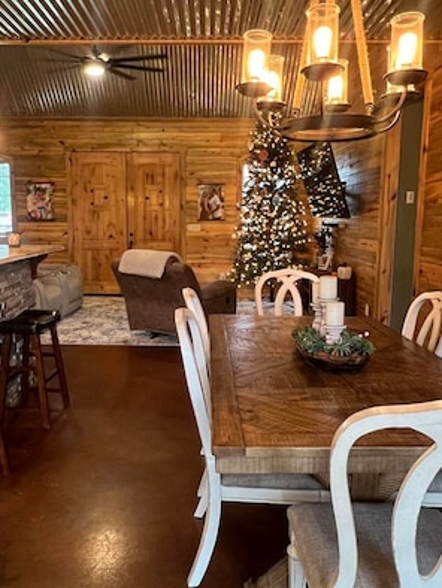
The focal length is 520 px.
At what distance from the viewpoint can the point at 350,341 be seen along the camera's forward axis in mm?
2010

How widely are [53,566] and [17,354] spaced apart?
235 centimetres

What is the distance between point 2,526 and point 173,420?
1369 mm

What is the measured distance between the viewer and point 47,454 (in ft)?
9.58

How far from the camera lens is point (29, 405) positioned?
364cm

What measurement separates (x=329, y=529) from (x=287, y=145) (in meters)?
5.45

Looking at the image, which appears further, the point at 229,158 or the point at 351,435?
the point at 229,158

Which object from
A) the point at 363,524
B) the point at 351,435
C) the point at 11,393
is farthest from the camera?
the point at 11,393

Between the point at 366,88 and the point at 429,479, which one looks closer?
the point at 429,479

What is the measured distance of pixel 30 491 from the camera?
2.54m

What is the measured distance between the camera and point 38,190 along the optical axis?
8208 millimetres

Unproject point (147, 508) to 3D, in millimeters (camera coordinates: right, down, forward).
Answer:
(-352, 1004, 2433)

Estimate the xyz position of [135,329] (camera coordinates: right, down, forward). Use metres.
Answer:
(-0.96, 0.38, 5.71)

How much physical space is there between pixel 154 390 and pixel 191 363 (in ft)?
7.67

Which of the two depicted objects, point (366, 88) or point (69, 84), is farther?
point (69, 84)

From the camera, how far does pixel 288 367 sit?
2.00m

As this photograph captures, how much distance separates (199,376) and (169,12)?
2993mm

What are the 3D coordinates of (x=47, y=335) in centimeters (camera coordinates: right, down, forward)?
(-195, 46, 574)

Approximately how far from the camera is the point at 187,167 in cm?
822

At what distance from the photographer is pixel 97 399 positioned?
3787 millimetres

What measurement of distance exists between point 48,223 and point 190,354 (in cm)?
719

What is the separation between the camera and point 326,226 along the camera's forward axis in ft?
21.1

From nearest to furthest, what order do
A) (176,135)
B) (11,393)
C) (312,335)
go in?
(312,335) < (11,393) < (176,135)
